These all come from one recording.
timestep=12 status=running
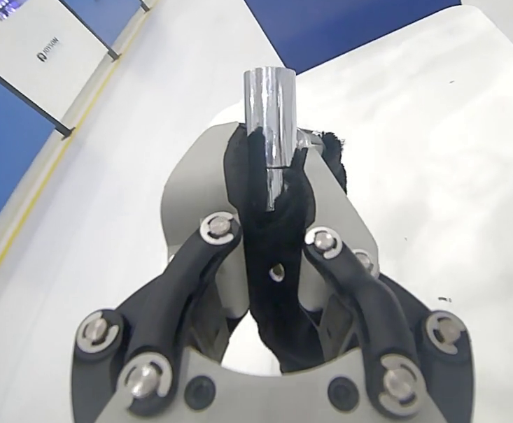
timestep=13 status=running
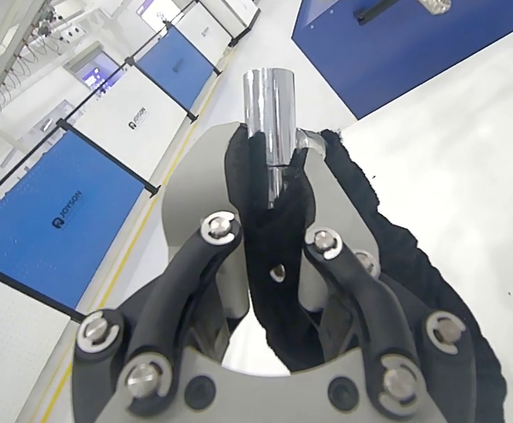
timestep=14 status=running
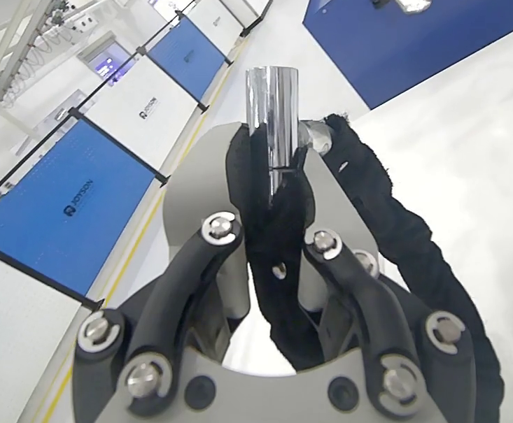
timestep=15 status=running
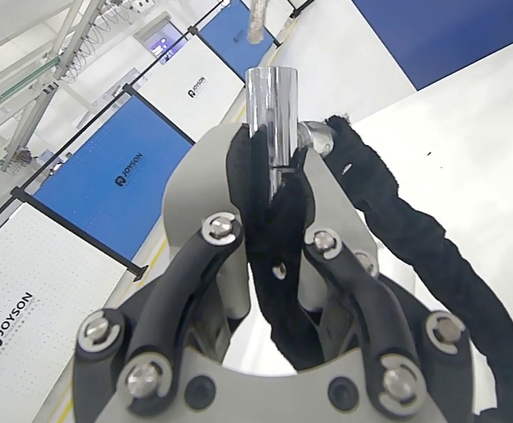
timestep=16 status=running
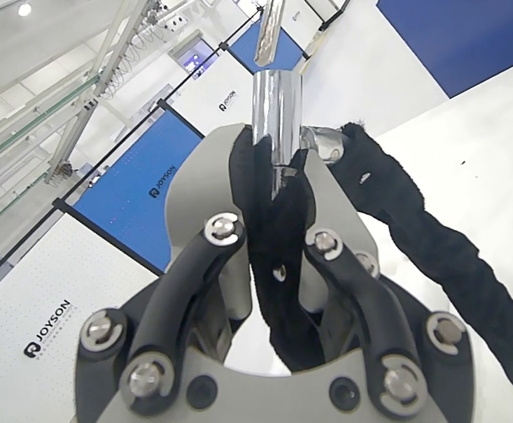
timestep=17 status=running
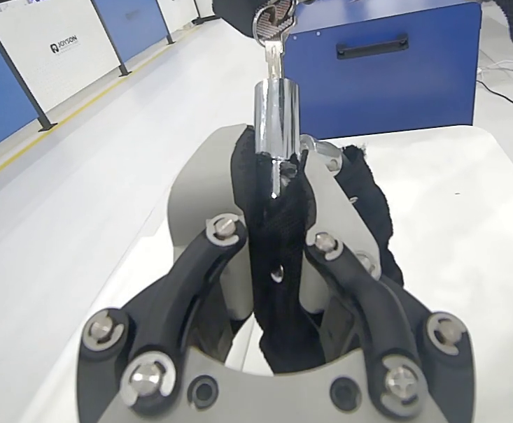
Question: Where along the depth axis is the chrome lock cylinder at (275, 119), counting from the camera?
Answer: about 12.4 cm

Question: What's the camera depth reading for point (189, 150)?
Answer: about 213.8 cm

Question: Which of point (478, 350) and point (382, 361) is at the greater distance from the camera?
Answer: point (478, 350)

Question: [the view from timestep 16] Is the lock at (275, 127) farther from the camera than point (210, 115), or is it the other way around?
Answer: point (210, 115)

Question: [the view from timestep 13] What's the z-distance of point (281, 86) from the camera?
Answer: about 11.7 cm

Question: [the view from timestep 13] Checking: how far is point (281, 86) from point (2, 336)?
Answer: about 299.6 cm

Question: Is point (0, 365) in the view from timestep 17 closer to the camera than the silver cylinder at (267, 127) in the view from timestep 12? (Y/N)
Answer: N

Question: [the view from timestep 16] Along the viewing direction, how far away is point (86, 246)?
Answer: about 271.0 cm

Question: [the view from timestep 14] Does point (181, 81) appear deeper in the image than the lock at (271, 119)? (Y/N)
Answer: Y

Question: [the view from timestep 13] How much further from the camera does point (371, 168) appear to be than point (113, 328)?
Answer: about 50.5 cm

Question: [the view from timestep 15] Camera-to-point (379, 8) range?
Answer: about 57.7 cm

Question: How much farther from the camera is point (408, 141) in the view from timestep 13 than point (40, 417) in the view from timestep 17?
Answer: 19.0 cm

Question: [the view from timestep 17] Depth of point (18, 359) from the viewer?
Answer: about 125.9 cm

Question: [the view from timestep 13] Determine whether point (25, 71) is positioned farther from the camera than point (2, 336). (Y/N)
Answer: Y

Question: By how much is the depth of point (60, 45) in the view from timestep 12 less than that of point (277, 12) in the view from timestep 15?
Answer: 204.0 cm

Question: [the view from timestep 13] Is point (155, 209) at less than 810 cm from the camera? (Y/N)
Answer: Y

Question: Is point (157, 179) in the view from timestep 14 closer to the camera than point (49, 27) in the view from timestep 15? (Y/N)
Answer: Y

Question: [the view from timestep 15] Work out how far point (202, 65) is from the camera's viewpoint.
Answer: about 407.3 cm

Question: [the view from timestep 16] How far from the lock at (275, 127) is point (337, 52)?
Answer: about 468.7 cm

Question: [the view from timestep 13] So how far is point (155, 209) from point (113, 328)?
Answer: about 350.2 cm

